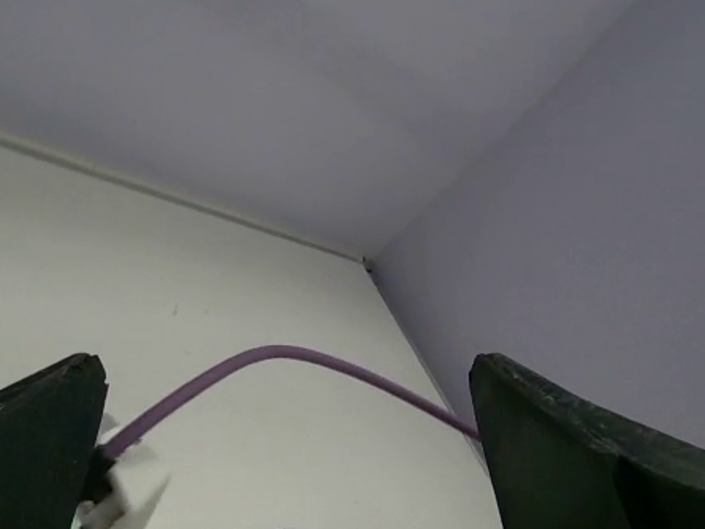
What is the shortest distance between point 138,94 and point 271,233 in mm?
294

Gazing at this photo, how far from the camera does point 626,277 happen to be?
861 mm

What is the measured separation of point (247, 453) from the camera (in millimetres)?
551

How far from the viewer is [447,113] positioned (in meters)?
0.934

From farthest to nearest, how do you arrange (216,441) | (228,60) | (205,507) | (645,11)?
(645,11), (228,60), (216,441), (205,507)

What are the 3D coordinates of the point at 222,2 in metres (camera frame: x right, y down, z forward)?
(-0.137, -0.275, 0.656)

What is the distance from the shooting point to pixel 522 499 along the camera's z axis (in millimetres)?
116

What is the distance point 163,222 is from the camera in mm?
714

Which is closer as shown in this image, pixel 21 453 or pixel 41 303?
pixel 21 453

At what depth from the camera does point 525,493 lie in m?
0.115

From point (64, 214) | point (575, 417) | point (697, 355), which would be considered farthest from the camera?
point (697, 355)

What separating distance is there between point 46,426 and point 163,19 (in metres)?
0.614

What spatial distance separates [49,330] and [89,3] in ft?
1.064

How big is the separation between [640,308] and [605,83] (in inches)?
13.17

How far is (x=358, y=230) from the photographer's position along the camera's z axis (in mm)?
1051

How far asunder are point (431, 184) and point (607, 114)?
277 mm

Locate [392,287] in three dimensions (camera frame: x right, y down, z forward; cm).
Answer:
(6.8, 4.1, 110.4)

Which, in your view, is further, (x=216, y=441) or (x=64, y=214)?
(x=64, y=214)

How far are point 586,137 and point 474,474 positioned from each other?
0.511 meters

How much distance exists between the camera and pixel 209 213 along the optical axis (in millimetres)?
816

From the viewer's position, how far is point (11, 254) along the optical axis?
1.686 feet

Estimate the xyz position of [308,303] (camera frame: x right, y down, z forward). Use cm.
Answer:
(-6.0, 5.2, 82.3)

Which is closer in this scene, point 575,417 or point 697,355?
point 575,417
